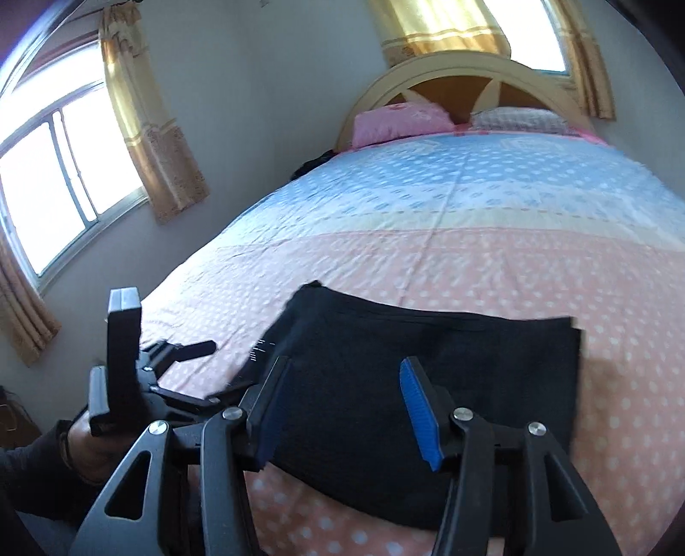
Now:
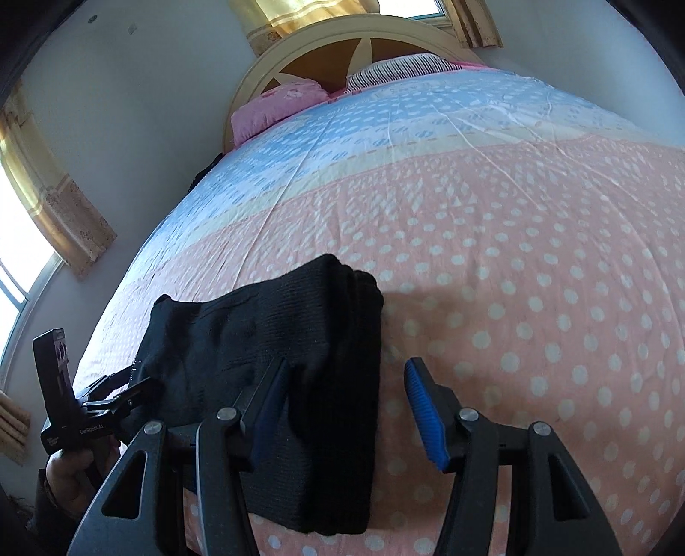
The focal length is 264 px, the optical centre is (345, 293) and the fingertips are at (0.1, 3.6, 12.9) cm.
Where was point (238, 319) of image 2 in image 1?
[467, 345]
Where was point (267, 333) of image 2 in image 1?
[513, 370]
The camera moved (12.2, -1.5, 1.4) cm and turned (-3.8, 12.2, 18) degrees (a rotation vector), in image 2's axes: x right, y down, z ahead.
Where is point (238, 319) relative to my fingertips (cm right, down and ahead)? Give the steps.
Match in image 1: (467, 345)
Lens distortion: too large to triangulate
Estimated depth ~ 17.6 cm
Right of the camera ~ -7.6 cm
Down from the camera ~ 1.9 cm
From the fingertips = (right, down, depth) - fingertips = (-7.6, 1.9, 17.6) - (0.1, 3.6, 12.9) = (-7.7, -1.7, 4.7) cm
Is that point where the fingertips would close? no
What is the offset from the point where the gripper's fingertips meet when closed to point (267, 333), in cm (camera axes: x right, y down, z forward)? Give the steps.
Match in image 1: (513, 370)
Lens distortion: too large to triangulate
Estimated depth ~ 15.0 cm
Right of the camera ~ -4.6 cm
Down from the camera ~ 2.4 cm
From the fingertips = (right, down, depth) - fingertips = (-4.6, 2.4, 15.0) - (0.1, 3.6, 12.9) = (-4.7, -1.2, 2.1) cm
Is that point where the fingertips would close? no
